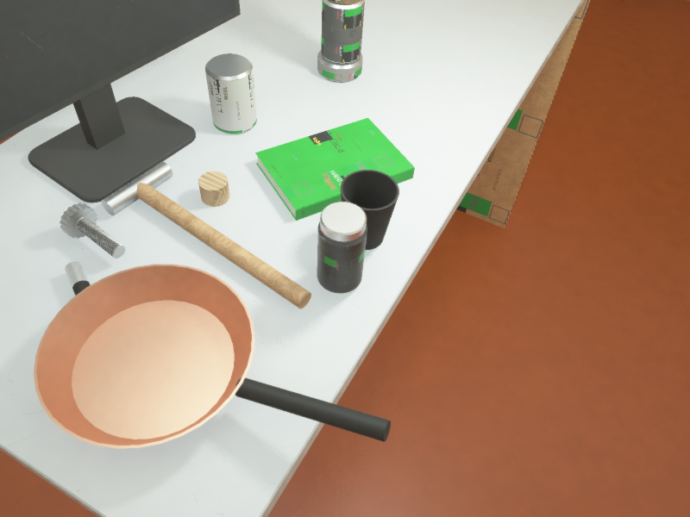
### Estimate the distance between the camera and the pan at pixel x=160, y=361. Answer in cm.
69.6

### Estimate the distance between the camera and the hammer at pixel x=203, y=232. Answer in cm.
80.6

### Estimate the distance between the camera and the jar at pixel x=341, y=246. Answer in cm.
70.1

